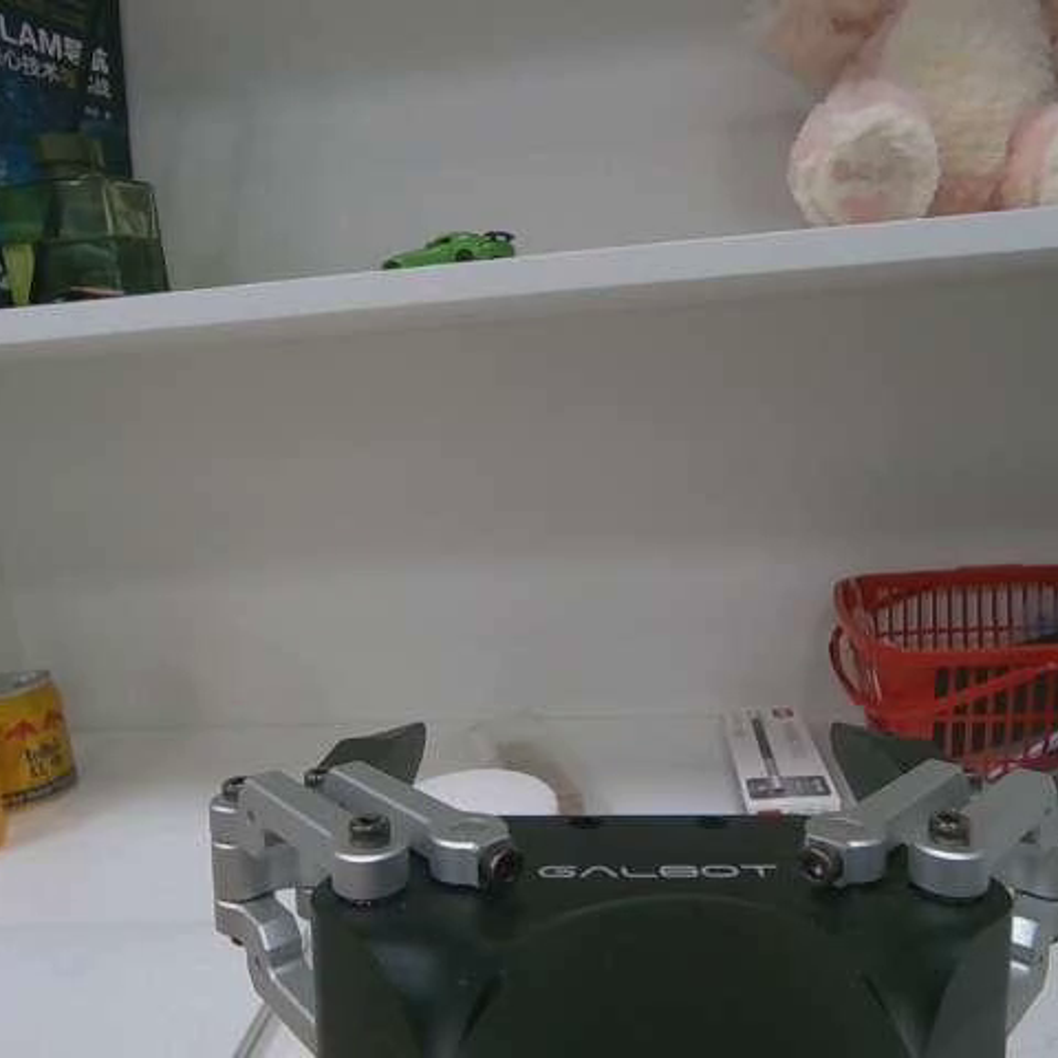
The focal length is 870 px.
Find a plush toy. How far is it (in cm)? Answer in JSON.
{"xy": [966, 104], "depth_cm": 46.1}
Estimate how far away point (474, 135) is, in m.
0.636
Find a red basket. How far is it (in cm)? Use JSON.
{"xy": [942, 662], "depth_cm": 49.2}
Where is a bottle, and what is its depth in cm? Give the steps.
Pixel: (80, 232)
Edges: (1, 229), (153, 205)
Size in the image = √((153 − 1)² + (229 − 205)²) = 154 px
Actual size ≈ 9.9 cm
Distance = focal length × actual size / size in the image = 870 × 9.9 / 154 = 55.9 cm
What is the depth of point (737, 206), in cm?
62.3
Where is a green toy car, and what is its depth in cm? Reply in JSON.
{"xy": [461, 243], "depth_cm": 48.2}
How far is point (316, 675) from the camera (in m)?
0.745
